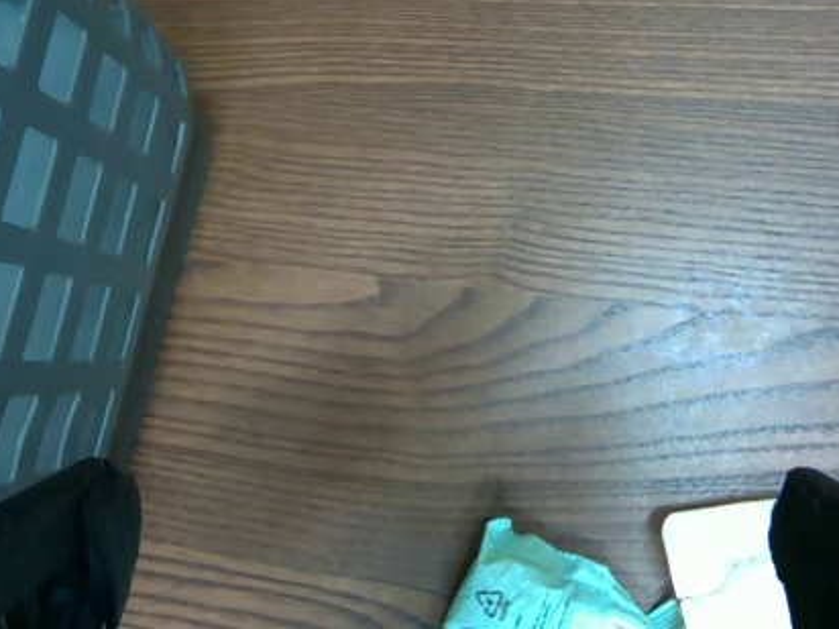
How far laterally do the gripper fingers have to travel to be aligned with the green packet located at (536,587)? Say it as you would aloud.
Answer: Thirty-one millimetres right
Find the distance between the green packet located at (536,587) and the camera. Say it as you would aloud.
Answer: Two hundred thirty-three millimetres
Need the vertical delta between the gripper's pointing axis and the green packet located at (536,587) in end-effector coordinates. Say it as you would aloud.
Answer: One hundred thirty-three millimetres down
